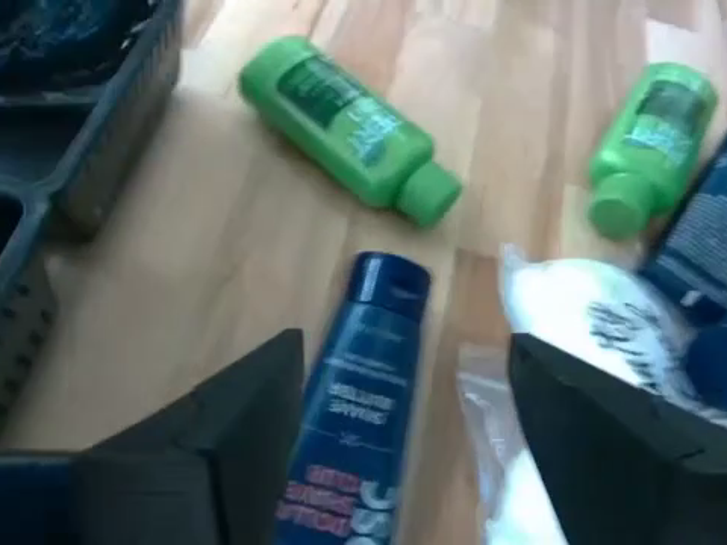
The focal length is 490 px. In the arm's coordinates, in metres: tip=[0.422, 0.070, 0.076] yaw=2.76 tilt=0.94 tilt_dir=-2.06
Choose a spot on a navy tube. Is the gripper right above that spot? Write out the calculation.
Navy tube: pixel (359, 397)
Spot straight below the gripper: (375, 420)
Error right in the picture ≈ -0.005 m
Error up in the picture ≈ 0.007 m
Picture right, in the arm's axes = (cos(yaw), sin(yaw)) = (cos(2.76), sin(2.76)) = (-0.928, 0.372)
Picture up, in the arm's axes = (-sin(yaw), cos(yaw)) = (-0.372, -0.928)
Move = error right × picture right + error up × picture up = -0.005 × (-0.928, 0.372) + 0.007 × (-0.372, -0.928) = (0.002, -0.008) m
Target = tip + move = (0.422, 0.070) + (0.002, -0.008) = (0.424, 0.062) m
Length of the move = √(0.002² + (-0.008)²) = 0.008 m
Lined up (within 0.02 m)? 0.008 < 0.02, so yes
